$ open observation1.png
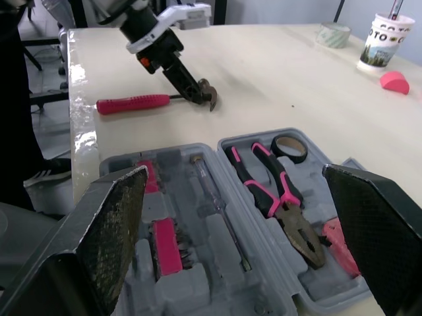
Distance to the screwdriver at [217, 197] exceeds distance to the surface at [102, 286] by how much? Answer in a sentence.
Along the depth axis, the screwdriver at [217, 197] lies beyond the surface at [102, 286] by 19.3cm.

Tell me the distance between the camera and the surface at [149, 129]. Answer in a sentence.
The distance from the camera to the surface at [149, 129] is 35.3cm.

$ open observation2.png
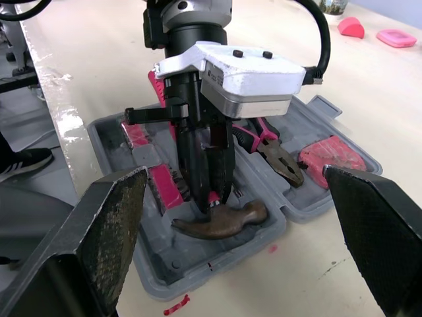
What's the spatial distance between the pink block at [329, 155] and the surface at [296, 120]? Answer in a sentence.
Measured point to point, the pink block at [329, 155] and the surface at [296, 120] are 7.5cm apart.

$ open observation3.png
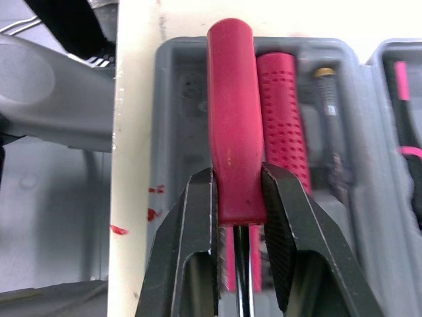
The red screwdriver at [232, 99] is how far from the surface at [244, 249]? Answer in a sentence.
The Euclidean distance from the surface at [244, 249] to the red screwdriver at [232, 99] measures 5.3cm.

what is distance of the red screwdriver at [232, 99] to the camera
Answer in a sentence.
Measured from the camera, the red screwdriver at [232, 99] is 9.7cm away.

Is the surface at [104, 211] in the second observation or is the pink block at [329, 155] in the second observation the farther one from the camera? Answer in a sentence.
Between the surface at [104, 211] in the second observation and the pink block at [329, 155] in the second observation, the one lying at greater depth is the pink block at [329, 155] in the second observation.

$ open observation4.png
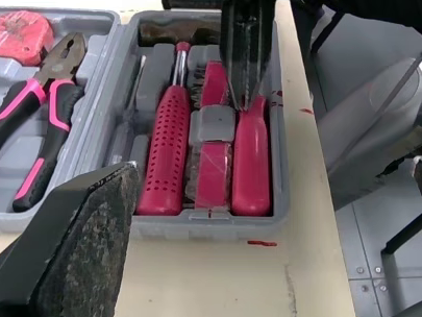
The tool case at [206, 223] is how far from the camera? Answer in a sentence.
From the lens, the tool case at [206, 223] is about 21.1cm away.

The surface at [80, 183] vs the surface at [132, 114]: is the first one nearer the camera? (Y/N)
Y.

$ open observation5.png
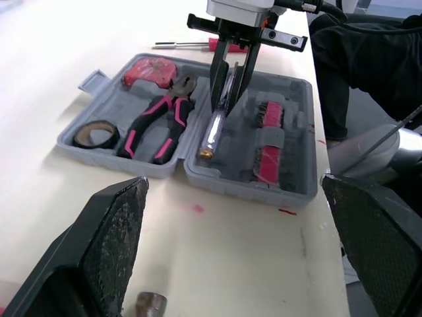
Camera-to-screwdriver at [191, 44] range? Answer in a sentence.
The picture puts the screwdriver at [191, 44] at a depth of 43.4cm.

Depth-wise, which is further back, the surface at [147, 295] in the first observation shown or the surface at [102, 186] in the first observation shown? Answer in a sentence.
Given the surface at [147, 295] in the first observation shown and the surface at [102, 186] in the first observation shown, the farther one from the lens is the surface at [147, 295] in the first observation shown.

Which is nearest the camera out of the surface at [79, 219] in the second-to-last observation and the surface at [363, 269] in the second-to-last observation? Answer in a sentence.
Comparing how far the surface at [79, 219] in the second-to-last observation and the surface at [363, 269] in the second-to-last observation are from the camera, the nearer is the surface at [79, 219] in the second-to-last observation.

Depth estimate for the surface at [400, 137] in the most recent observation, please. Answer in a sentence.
The surface at [400, 137] in the most recent observation is at a depth of 36.7cm.

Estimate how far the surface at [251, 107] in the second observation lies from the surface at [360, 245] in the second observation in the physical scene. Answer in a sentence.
The actual distance between the surface at [360, 245] in the second observation and the surface at [251, 107] in the second observation is close to 8.0cm.

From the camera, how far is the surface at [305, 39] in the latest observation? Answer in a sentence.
By my estimate, the surface at [305, 39] in the latest observation is 21.6cm from the camera.

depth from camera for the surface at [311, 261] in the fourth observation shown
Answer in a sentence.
The distance from the camera to the surface at [311, 261] in the fourth observation shown is 22.0cm.

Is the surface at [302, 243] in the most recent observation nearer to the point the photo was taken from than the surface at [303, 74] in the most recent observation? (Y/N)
Y.

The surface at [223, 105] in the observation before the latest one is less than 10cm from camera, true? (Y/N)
N.

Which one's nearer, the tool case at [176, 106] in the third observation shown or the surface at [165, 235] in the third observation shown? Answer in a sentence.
In the depth comparison of the tool case at [176, 106] in the third observation shown and the surface at [165, 235] in the third observation shown, the closer one is the surface at [165, 235] in the third observation shown.

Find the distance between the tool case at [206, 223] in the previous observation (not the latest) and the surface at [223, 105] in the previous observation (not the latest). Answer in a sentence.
The direct distance between the tool case at [206, 223] in the previous observation (not the latest) and the surface at [223, 105] in the previous observation (not the latest) works out to 8.6cm.

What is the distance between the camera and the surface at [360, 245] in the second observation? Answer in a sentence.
The surface at [360, 245] in the second observation appears at a camera distance of 7.9cm.

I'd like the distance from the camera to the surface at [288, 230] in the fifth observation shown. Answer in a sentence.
Seen from the camera, the surface at [288, 230] in the fifth observation shown lies at a depth of 21.8cm.

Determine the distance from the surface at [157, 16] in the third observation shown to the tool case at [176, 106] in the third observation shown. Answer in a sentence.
Going straight from the surface at [157, 16] in the third observation shown to the tool case at [176, 106] in the third observation shown covers 7.8cm.

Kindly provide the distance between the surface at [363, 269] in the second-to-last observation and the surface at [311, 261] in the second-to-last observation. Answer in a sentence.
The direct distance between the surface at [363, 269] in the second-to-last observation and the surface at [311, 261] in the second-to-last observation works out to 79.1cm.

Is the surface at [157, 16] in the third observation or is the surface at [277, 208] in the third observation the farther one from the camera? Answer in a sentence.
Out of the surface at [157, 16] in the third observation and the surface at [277, 208] in the third observation, the one further from the camera is the surface at [157, 16] in the third observation.

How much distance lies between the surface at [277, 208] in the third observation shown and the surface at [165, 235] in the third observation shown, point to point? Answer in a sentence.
The Euclidean distance from the surface at [277, 208] in the third observation shown to the surface at [165, 235] in the third observation shown measures 3.0cm.

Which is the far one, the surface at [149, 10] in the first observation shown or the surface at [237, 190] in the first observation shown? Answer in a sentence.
Of the surface at [149, 10] in the first observation shown and the surface at [237, 190] in the first observation shown, the camera is farther from the surface at [149, 10] in the first observation shown.

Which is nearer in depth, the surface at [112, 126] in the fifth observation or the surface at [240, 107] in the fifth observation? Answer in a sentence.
Between the surface at [112, 126] in the fifth observation and the surface at [240, 107] in the fifth observation, the one that comes first in depth is the surface at [112, 126] in the fifth observation.

